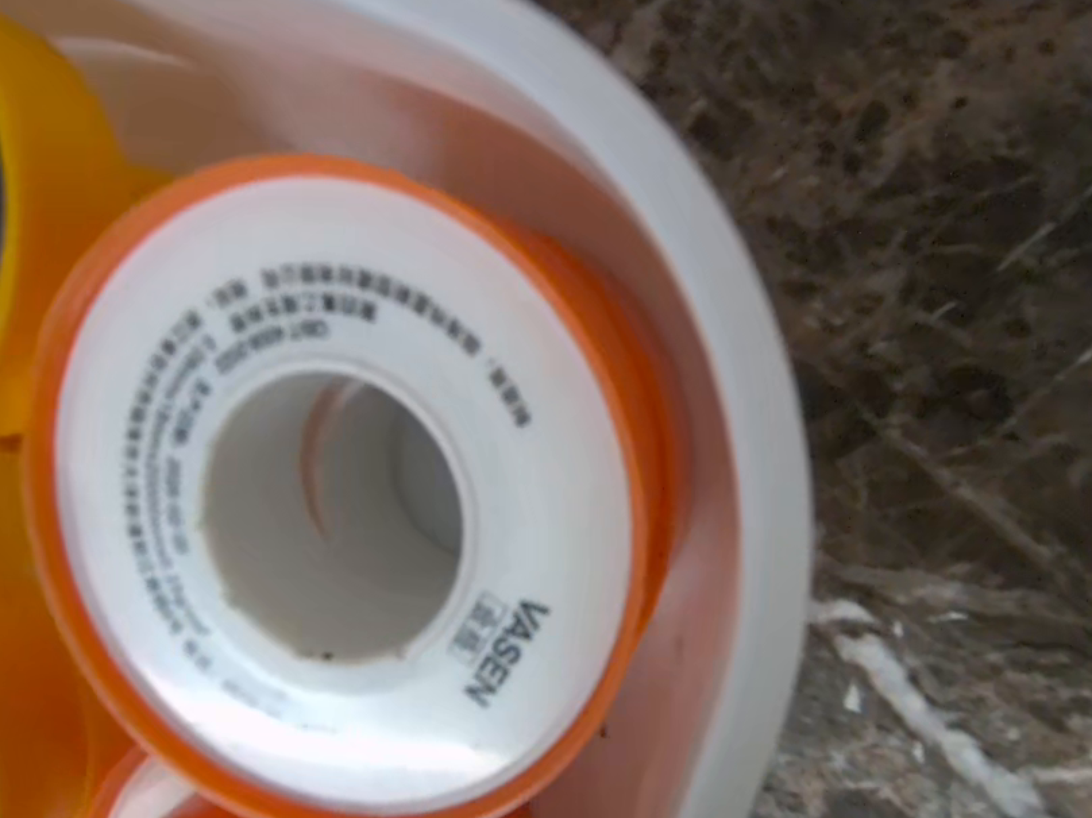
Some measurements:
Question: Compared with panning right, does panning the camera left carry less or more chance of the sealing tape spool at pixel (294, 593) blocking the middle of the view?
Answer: more

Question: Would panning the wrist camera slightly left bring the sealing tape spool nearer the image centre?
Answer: yes

